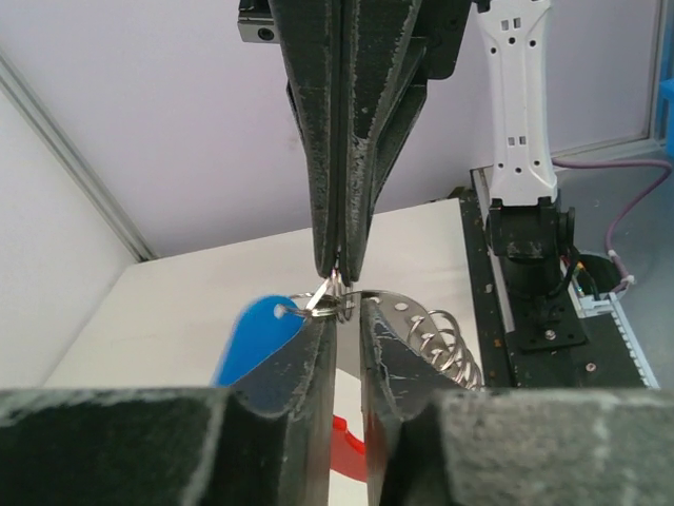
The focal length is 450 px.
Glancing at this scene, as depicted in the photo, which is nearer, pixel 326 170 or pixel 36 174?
pixel 326 170

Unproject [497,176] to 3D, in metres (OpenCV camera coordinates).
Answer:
(0.165, -0.078, 0.457)

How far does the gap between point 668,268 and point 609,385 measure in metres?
0.185

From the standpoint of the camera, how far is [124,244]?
3.274ft

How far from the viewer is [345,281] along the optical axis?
13.5 centimetres

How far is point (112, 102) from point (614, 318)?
2.799ft

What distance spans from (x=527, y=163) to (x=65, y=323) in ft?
2.673

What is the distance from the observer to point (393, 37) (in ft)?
0.359

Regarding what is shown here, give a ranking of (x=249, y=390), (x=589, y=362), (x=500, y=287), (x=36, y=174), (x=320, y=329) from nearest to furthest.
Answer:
(x=249, y=390), (x=320, y=329), (x=589, y=362), (x=500, y=287), (x=36, y=174)

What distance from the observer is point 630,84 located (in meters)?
0.682

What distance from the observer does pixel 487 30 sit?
407 mm

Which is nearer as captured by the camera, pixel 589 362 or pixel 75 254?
pixel 589 362

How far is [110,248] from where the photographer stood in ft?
3.153

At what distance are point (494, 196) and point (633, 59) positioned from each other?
16.19 inches

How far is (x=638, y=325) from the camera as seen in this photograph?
18.77 inches

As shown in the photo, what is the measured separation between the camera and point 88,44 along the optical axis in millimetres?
756

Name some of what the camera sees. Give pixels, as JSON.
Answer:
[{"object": "blue tag", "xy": [256, 333]}]

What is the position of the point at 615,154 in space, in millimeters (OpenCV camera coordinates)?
(453, -160, 716)
